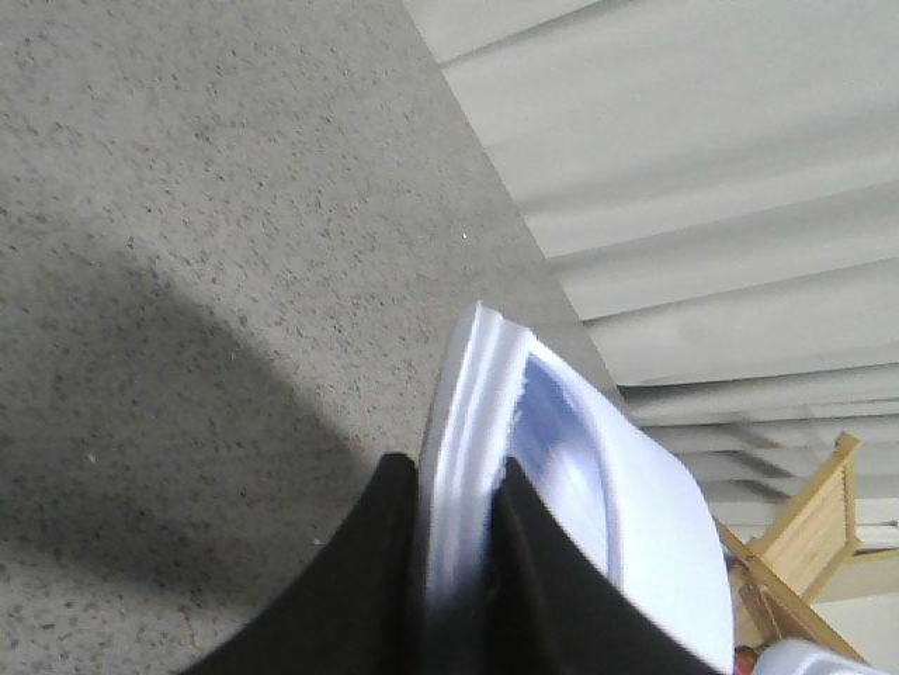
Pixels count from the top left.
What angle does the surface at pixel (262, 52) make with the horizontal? 0 deg
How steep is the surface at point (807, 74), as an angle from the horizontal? 89 deg
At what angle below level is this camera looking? 26 deg
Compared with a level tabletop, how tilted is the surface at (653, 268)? 88 deg
